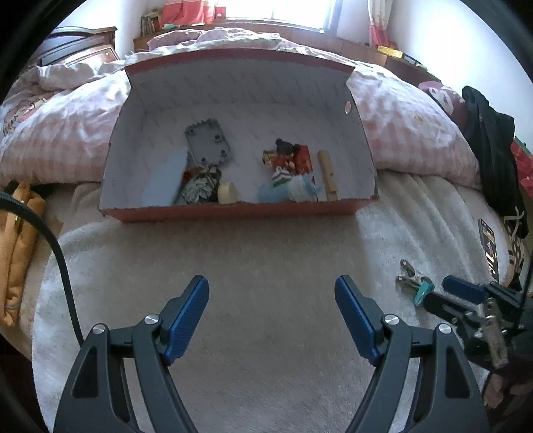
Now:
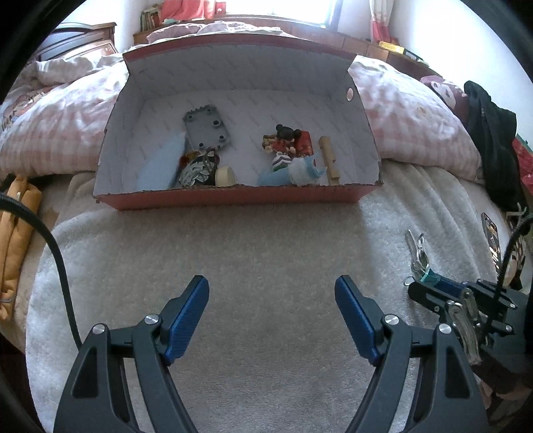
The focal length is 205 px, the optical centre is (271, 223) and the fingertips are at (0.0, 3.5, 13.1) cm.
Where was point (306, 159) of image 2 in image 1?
[305, 177]
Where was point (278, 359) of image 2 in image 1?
[279, 365]
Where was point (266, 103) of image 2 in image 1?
[266, 117]
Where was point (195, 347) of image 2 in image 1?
[201, 354]
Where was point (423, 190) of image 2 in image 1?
[419, 200]
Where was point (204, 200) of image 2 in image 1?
[207, 215]
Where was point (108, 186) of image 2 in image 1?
[114, 200]
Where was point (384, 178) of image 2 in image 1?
[381, 189]
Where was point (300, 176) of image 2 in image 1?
[299, 193]
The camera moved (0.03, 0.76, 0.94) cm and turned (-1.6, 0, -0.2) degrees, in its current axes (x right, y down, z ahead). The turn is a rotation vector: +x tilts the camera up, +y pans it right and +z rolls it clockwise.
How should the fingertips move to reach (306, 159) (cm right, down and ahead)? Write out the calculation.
Match in image 1: (305, 177)
Lens distortion: too large to triangulate
Depth: about 14.8 cm
Right of the camera: about 2.7 cm
Down from the camera: about -4.8 cm
From the fingertips = (right, down, depth) - fingertips = (2.7, -4.8, 14.8) - (0.0, 3.5, 13.1) = (2.7, -8.3, 1.7) cm
Would closing now pinch that exact spot? no
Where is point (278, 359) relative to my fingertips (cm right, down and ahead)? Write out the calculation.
Match in image 1: (279, 365)
Lens distortion: too large to triangulate
Depth: about 11.7 cm
Right of the camera: about 0.5 cm
Down from the camera: about 9.3 cm
From the fingertips = (right, down, depth) - fingertips = (0.5, 9.3, 11.7) - (0.0, 3.5, 13.1) = (0.5, 5.8, -1.4) cm
Would closing now pinch that exact spot? no
